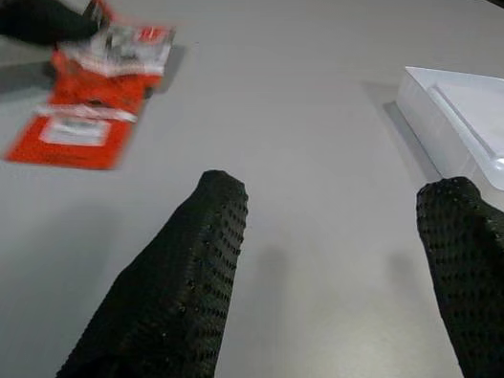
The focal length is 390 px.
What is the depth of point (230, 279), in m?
0.085
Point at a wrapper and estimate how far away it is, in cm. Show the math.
Pixel: (97, 86)
Endpoints: (55, 78), (138, 117)
Size in pixels = √((138 - 55)² + (117 - 78)²) = 92 px
True size ≈ 5.7 cm
Depth = focal length × true size / size in pixels = 390 × 5.7 / 92 = 24.2 cm
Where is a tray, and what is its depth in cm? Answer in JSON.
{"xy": [497, 140], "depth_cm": 22.4}
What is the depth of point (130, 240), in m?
0.161
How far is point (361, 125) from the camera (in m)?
0.271
